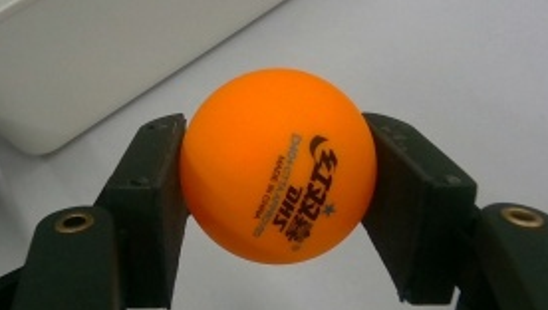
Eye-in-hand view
Q: How far is it from the spot at (28, 229) over to the ball located at (274, 163), in inches? Leave out the unit.
A: 8.1
Q: Could you check which is nearer to the camera, the ball located at (274, 163) or the spot at (74, 92)?
A: ball located at (274, 163)
Q: From where this photo was taken, how far away is the spot at (147, 30), in inches? Leave out the unit.
A: 9.7
Q: Please tell me the depth of the spot at (280, 297) as seen from the camera. [inches] Leave out the unit.
A: 7.4
Q: Estimate how far from the lens the spot at (237, 241) is. [inches] Leave out the unit.
A: 3.5
Q: Depth reading at the spot at (312, 66), in inches? Leave out the unit.
A: 10.8
Q: What's the depth of the spot at (28, 229) in this frame, in inches? Leave out the unit.
A: 9.0
